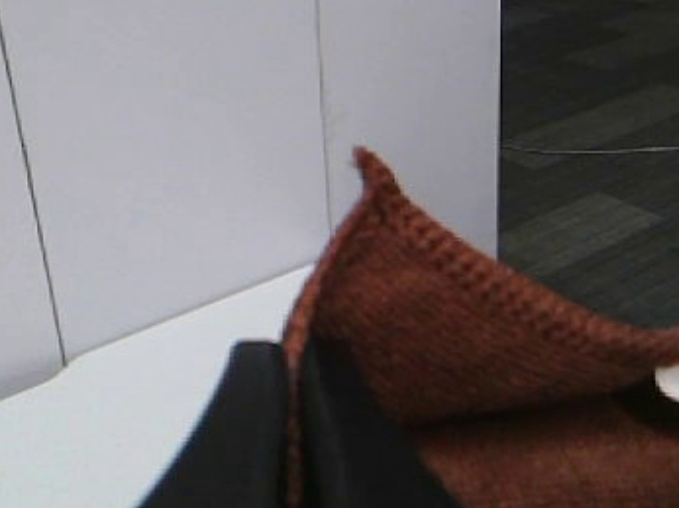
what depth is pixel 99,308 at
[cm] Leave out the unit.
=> 112.6
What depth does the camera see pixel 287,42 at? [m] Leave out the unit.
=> 1.166
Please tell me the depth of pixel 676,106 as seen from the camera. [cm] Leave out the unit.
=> 369.5
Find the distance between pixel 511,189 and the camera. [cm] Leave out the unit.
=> 313.7
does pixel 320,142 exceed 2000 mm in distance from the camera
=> no
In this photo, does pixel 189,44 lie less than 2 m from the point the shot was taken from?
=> yes
